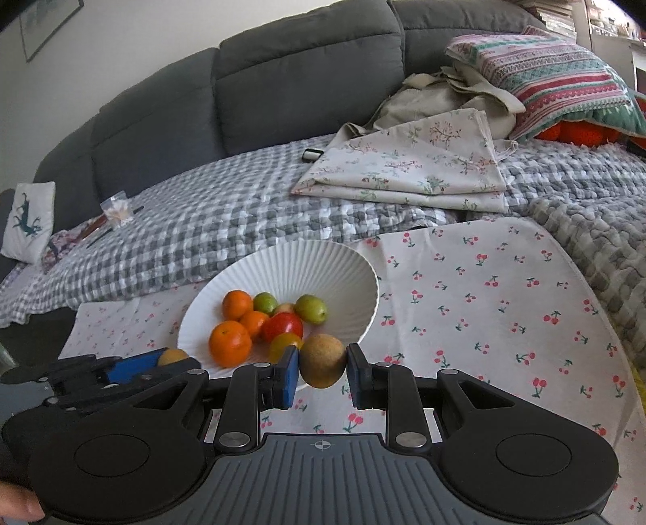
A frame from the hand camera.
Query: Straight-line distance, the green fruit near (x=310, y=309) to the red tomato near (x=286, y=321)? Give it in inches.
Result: Roughly 1.1 in.
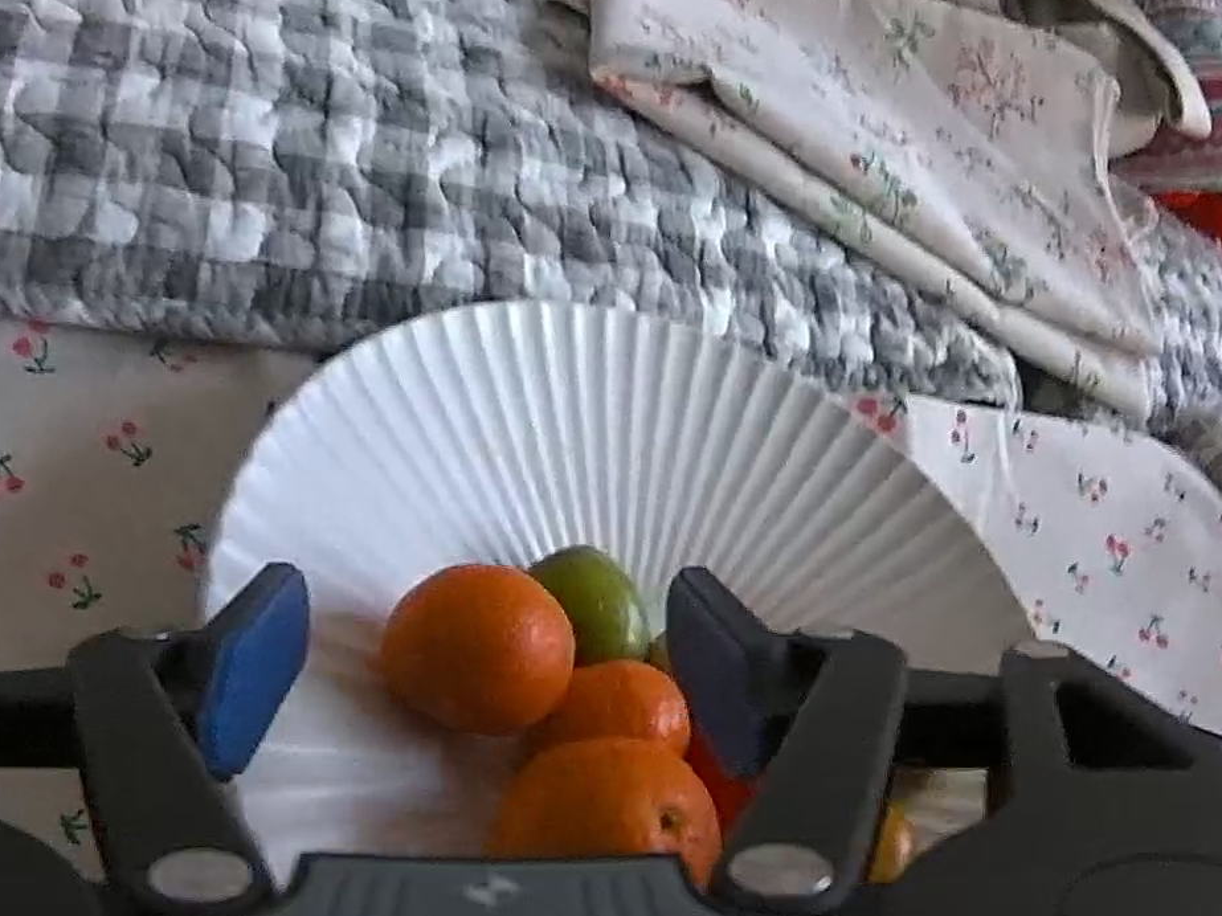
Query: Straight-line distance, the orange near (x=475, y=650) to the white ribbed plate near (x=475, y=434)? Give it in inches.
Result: Roughly 2.9 in.
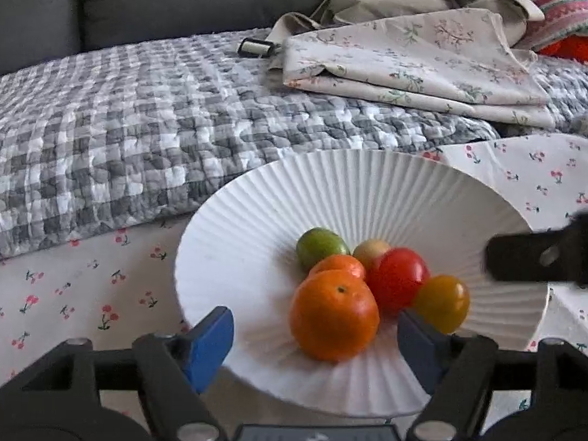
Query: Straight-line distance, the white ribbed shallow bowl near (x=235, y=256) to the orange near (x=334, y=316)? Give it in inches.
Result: Roughly 3.6 in.
